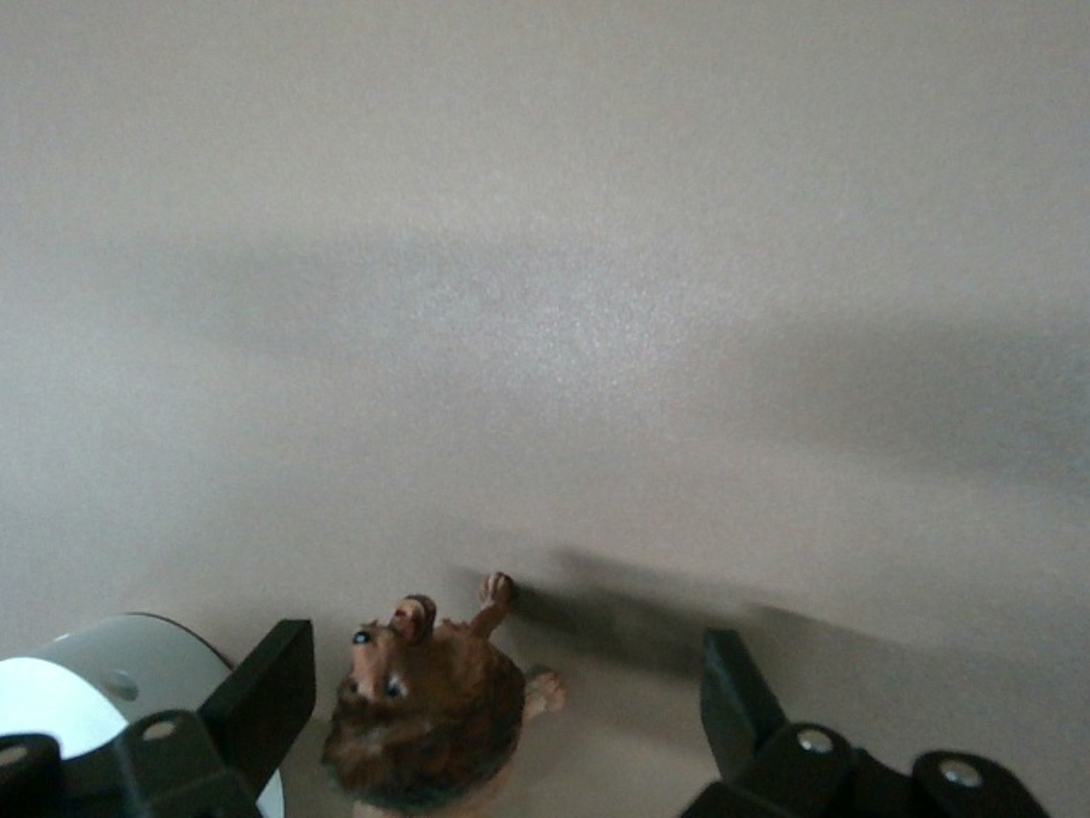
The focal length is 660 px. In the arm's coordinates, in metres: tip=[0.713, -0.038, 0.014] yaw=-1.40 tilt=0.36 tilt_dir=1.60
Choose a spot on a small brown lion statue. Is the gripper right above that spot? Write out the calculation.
Small brown lion statue: at (435, 725)
Spot straight below the gripper: (508, 666)
Offset right in the image ≈ 0.007 m, after correcting for the viewing angle (in raw pixels, the point is left of the landing spot)
Offset up in the image ≈ 0.009 m, after correcting for the viewing angle (in raw pixels, the point is below the landing spot)
Image right, in the arm's axes = (cos(yaw), sin(yaw)) = (cos(-1.40), sin(-1.40)) = (0.170, -0.985)
Image up, in the arm's axes = (-sin(yaw), cos(yaw)) = (0.985, 0.170)
Move = offset right × image right + offset up × image up = 0.007 × (0.170, -0.985) + 0.009 × (0.985, 0.170) = (0.010, -0.005) m
Goal = tip + move = (0.713, -0.038) + (0.010, -0.005) = (0.723, -0.043) m
Length of the move = √(0.010² + (-0.005)²) = 0.011 m
Lined up (within 0.02 m)? 0.011 < 0.02, so yes
